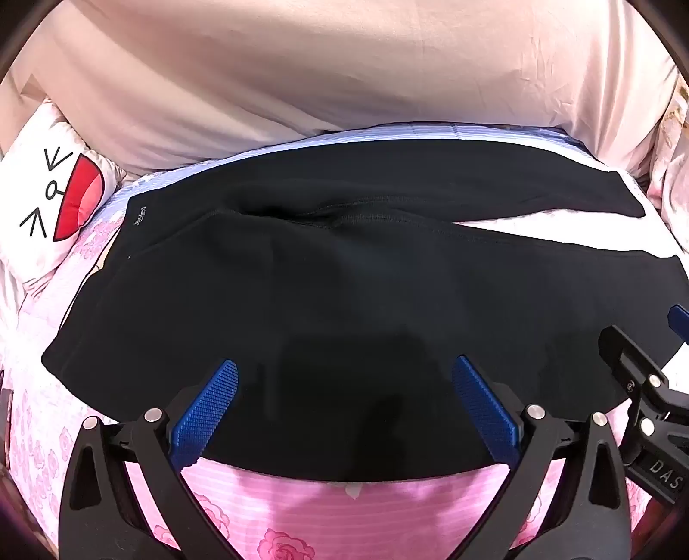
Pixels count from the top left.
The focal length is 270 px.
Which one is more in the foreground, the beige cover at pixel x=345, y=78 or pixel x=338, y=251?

The nearer one is pixel x=338, y=251.

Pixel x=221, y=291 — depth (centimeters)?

Approximately 19.3 centimeters.

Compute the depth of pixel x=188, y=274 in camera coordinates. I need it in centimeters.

20.5 centimeters or so.

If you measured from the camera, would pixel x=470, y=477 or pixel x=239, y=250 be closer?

Pixel x=470, y=477 is in front.

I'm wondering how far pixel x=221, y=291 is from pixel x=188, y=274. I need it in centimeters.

The distance is about 4.4 centimeters.

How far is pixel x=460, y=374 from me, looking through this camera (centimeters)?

It's roughly 10.2 centimeters from the lens.

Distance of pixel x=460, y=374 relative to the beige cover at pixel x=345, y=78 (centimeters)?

Close to 33.4 centimeters.

